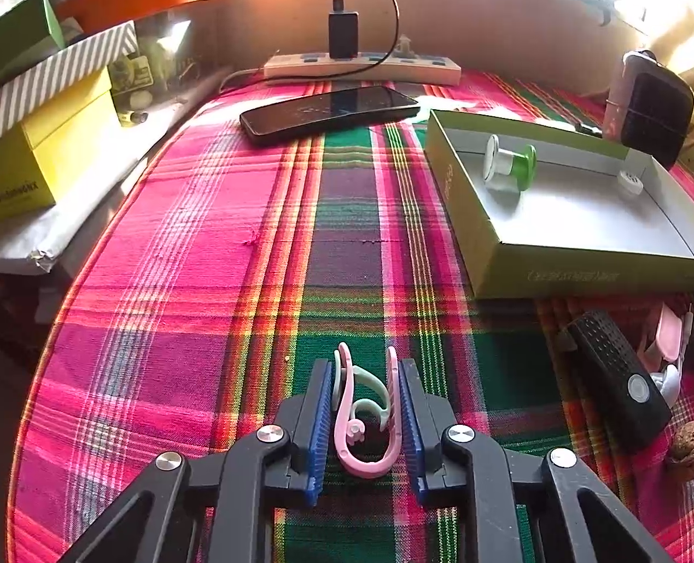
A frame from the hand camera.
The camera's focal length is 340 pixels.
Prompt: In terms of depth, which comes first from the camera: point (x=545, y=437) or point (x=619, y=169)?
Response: Point (x=545, y=437) is closer to the camera.

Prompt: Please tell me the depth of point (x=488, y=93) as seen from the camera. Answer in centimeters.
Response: Maybe 37.2 cm.

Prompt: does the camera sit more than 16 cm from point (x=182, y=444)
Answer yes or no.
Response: no

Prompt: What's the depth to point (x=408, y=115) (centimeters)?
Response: Its depth is about 28.6 cm.

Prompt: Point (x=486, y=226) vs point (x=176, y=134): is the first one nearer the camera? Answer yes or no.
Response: yes

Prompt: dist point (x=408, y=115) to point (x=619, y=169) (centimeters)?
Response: ~21.5 cm

